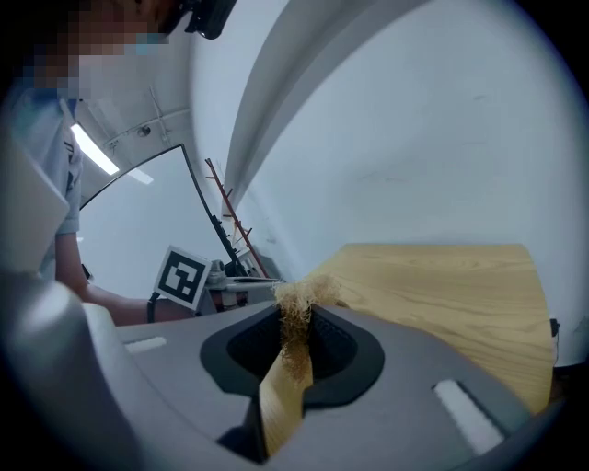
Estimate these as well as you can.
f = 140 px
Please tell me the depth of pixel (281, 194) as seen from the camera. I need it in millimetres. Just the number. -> 813
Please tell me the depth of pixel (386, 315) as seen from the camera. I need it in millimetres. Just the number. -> 215
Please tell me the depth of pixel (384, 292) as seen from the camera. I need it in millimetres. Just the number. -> 267
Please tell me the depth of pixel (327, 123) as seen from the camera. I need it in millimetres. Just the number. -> 381
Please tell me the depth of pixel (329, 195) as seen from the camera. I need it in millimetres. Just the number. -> 536
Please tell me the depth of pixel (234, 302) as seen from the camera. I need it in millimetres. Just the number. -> 172
